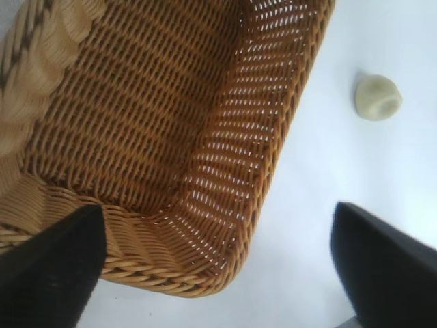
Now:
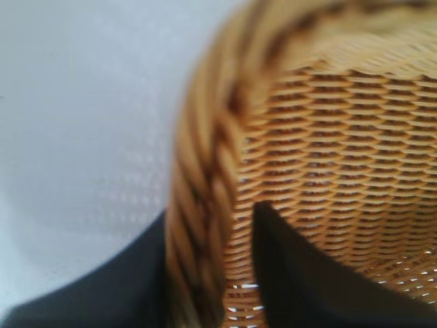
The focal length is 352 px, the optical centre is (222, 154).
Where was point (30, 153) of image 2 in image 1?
out of view
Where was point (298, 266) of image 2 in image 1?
on the gripper
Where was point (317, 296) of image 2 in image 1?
on the gripper
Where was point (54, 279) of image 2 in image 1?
out of view
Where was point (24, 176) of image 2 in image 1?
out of view
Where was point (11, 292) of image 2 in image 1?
out of view
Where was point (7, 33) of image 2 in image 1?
out of view
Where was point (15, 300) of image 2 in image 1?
out of view
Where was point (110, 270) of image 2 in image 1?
on the gripper
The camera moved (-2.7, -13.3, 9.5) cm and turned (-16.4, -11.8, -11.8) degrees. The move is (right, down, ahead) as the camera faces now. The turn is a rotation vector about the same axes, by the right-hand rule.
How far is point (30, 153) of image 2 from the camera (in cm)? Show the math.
Same point in image 1: out of view, so can't triangulate
Depth by eye ≈ 15.3 cm
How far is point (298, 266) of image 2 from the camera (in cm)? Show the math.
Same point in image 1: it moves with the camera, so can't triangulate
Depth by eye ≈ 7.8 cm
